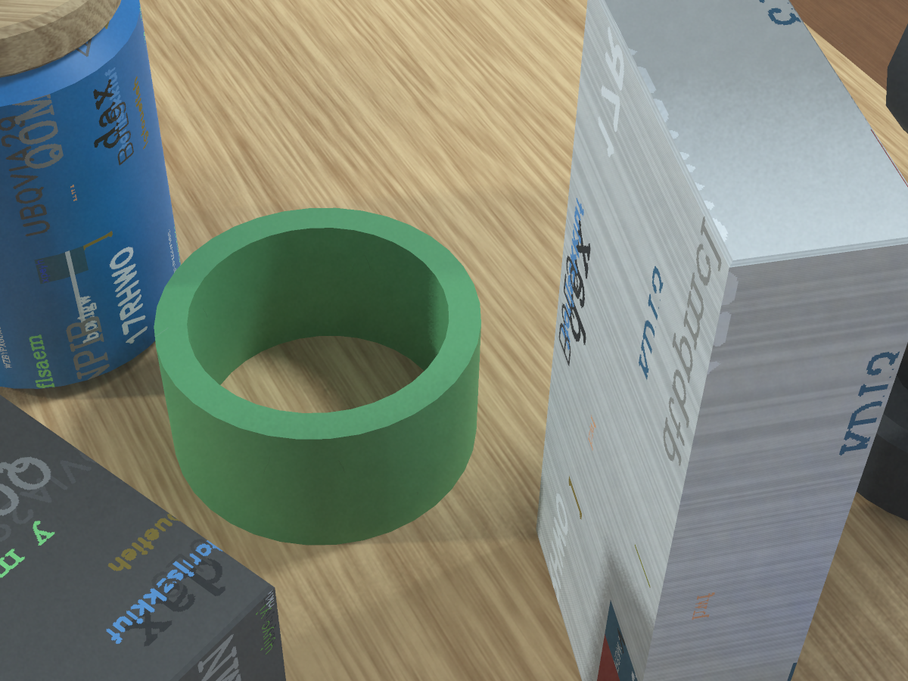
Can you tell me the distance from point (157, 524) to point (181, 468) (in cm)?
16.5

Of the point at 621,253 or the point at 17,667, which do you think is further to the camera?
the point at 621,253

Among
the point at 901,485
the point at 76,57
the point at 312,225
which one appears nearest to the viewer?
the point at 76,57

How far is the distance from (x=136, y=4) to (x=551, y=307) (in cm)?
17.1

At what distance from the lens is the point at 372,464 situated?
1.350ft

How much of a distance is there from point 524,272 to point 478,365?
0.084m

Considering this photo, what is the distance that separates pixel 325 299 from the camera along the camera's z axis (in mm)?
480

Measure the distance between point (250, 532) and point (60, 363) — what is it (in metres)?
0.083

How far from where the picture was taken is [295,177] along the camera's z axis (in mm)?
549

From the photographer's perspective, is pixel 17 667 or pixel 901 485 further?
pixel 901 485

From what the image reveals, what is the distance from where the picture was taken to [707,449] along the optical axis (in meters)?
0.279

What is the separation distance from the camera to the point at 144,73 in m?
0.428

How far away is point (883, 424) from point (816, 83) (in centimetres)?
17.3

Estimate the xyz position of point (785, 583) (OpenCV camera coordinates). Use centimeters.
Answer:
(7.1, 5.3, 32.0)

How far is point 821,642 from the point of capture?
0.414m

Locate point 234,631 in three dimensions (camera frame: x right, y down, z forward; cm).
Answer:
(-4.0, 5.3, 27.1)

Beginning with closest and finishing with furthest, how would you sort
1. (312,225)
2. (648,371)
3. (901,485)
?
(648,371), (901,485), (312,225)

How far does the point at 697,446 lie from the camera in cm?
27.8

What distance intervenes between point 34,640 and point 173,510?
175 mm

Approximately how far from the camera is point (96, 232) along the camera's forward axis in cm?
43.3

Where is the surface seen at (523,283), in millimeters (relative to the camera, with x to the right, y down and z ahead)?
(24, -20, 512)

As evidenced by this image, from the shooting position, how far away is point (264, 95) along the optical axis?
58.3cm

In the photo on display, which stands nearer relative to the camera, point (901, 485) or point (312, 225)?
point (901, 485)
